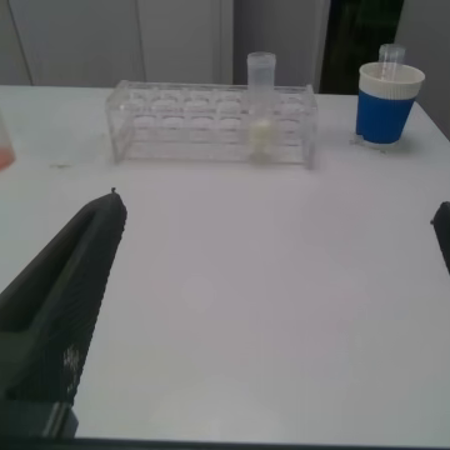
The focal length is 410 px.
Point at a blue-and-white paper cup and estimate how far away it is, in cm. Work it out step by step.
Location: (386, 100)
Edges: (358, 102), (410, 107)
Span in pixels = √((410 - 358)² + (107 - 102)²) = 52 px
True span ≈ 6.3 cm
Distance from the camera = focal length × true span / span in pixels = 410 × 6.3 / 52 = 49.7 cm
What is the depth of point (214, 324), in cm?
31.0
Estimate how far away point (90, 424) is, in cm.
25.0
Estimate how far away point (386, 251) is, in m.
0.376
